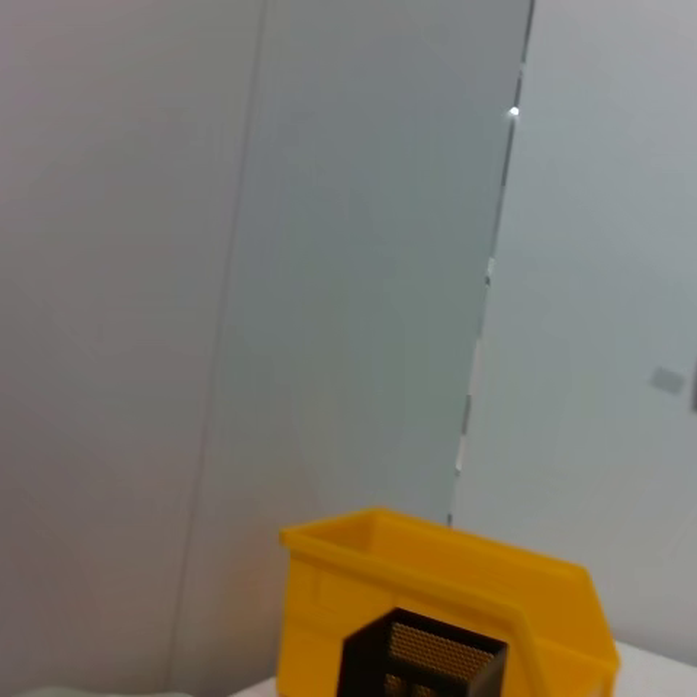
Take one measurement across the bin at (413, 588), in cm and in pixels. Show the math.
Real size ~ 22.4 cm
Opposite edges: (286, 602), (598, 602)
Apparent size = 598 - 286 = 312 px
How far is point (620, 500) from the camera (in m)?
0.898
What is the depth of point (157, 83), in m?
0.540
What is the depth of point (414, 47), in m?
0.761
